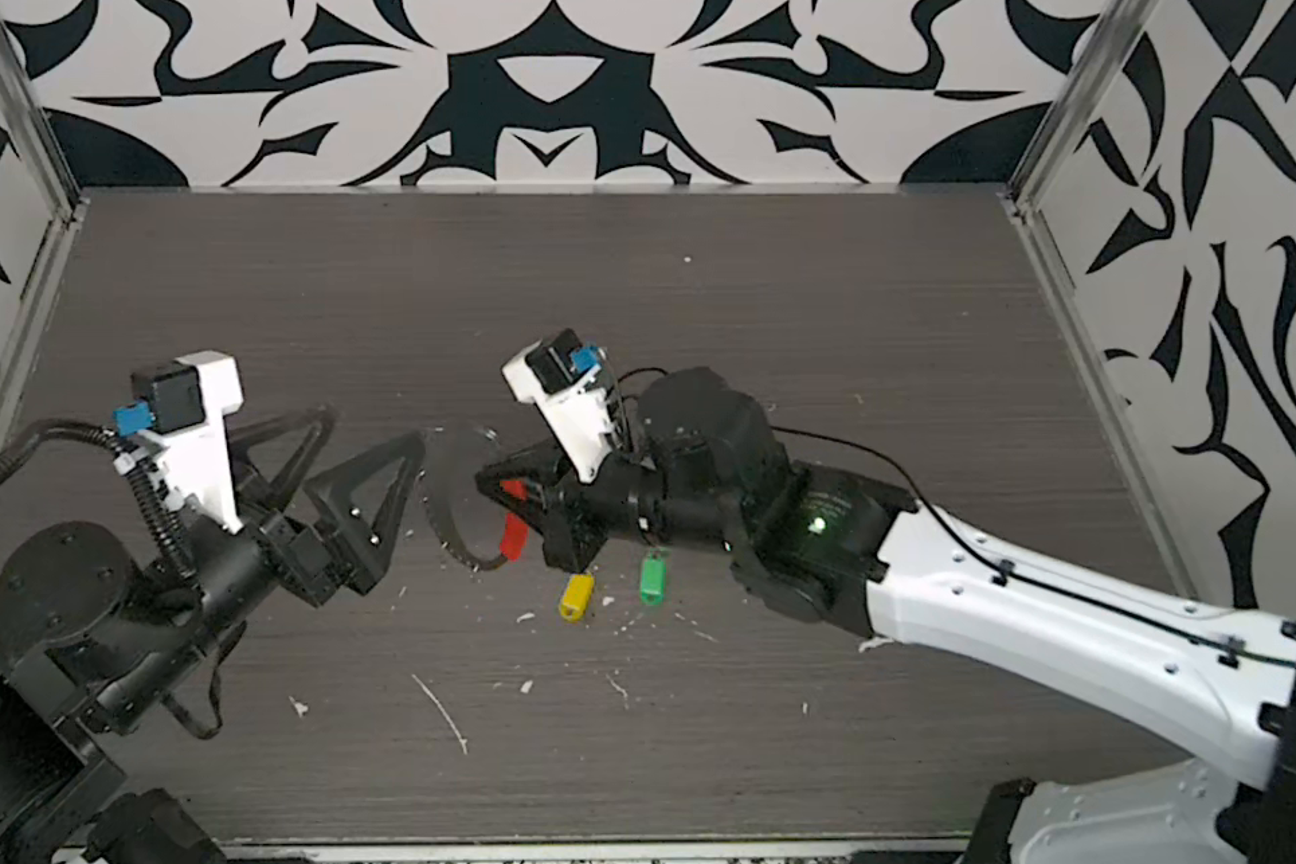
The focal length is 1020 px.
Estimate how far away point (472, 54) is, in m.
1.129
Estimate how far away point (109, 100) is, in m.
1.138
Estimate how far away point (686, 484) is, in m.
0.587
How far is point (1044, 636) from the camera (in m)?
0.487
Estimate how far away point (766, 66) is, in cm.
114.7
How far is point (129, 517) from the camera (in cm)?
49.6
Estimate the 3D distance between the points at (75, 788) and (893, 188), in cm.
111.0
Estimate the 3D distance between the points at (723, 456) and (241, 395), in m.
0.264
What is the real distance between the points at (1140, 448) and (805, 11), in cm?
57.9
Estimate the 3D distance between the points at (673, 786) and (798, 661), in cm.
15.5
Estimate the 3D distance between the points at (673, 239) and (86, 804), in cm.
91.1
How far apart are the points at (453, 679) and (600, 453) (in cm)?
32.3
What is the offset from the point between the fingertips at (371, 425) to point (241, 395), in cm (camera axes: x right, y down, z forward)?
-5.8, -2.5, -7.9
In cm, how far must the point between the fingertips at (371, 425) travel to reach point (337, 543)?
10.5
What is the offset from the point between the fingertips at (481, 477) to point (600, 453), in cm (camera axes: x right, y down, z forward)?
7.9, -2.9, -7.2
